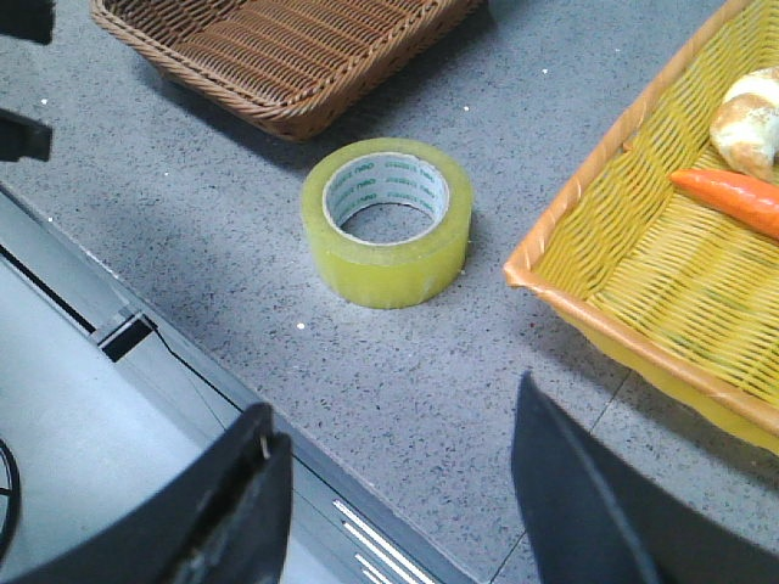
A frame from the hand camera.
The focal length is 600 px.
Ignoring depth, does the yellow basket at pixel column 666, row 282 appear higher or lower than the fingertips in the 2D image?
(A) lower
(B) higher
B
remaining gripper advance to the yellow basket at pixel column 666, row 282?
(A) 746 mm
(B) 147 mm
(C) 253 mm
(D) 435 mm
C
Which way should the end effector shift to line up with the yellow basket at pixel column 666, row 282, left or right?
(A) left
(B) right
B
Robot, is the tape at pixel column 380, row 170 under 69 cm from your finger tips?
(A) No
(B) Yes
B
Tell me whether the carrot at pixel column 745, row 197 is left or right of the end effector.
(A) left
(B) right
B
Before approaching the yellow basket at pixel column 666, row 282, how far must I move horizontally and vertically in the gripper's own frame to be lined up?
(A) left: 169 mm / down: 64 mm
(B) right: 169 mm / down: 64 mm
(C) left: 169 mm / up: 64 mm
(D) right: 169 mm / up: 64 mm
B
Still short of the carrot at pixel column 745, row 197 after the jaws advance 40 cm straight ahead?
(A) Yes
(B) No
B
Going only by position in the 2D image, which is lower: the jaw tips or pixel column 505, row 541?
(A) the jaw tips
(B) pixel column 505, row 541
B
